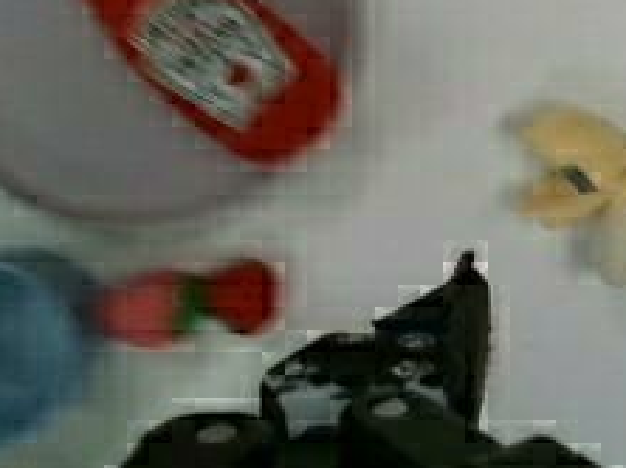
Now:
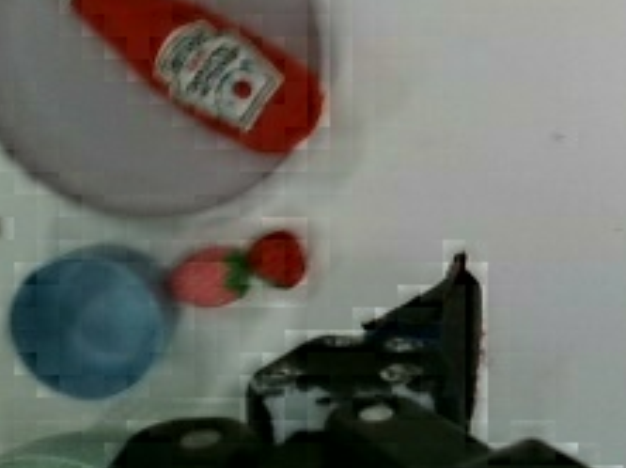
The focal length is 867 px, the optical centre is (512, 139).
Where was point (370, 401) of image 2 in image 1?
on the gripper
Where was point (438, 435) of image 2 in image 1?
on the gripper
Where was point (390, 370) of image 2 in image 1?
on the gripper
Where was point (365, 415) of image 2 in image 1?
on the gripper
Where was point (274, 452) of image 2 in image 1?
on the gripper
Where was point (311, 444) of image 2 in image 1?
on the gripper
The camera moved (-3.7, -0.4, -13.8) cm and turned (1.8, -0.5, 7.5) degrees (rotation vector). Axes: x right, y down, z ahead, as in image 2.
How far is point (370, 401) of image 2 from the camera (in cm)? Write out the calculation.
Same point in image 1: it moves with the camera, so can't triangulate
Depth: about 10.4 cm
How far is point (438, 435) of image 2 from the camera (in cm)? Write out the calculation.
Same point in image 1: it moves with the camera, so can't triangulate
Depth: about 9.7 cm
